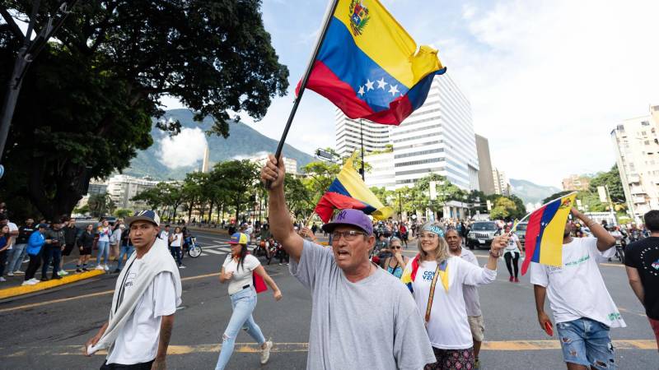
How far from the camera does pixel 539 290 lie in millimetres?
3041

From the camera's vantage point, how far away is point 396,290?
5.27ft

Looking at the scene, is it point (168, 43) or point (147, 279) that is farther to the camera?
point (168, 43)

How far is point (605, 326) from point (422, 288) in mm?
1806

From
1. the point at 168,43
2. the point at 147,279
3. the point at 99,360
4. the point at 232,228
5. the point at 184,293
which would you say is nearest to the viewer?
the point at 147,279

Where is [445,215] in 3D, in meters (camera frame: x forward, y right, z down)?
(72.81, 30.92, 8.25)

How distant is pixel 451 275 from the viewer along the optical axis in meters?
2.71

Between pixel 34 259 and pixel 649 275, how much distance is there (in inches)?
523

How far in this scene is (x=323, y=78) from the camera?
2.70 meters

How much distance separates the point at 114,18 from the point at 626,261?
787 inches

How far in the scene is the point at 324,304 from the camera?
166 centimetres

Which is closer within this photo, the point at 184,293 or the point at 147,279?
the point at 147,279

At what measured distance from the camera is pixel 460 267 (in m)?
2.79

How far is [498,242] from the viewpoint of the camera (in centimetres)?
255

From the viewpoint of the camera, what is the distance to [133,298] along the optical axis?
2.19 metres

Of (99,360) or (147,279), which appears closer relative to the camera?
(147,279)

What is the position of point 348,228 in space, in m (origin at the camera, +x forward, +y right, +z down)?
(1.72, 0.12, 0.28)

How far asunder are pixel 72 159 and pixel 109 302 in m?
8.09

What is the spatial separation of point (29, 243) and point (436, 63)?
11838mm

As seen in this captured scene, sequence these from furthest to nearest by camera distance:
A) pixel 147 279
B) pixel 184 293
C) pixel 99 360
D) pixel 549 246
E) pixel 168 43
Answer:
1. pixel 168 43
2. pixel 184 293
3. pixel 99 360
4. pixel 549 246
5. pixel 147 279

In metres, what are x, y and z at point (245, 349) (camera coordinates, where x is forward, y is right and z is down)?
(4.21, -1.30, 2.54)

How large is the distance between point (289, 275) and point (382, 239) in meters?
4.35

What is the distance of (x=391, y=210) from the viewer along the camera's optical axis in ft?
19.3
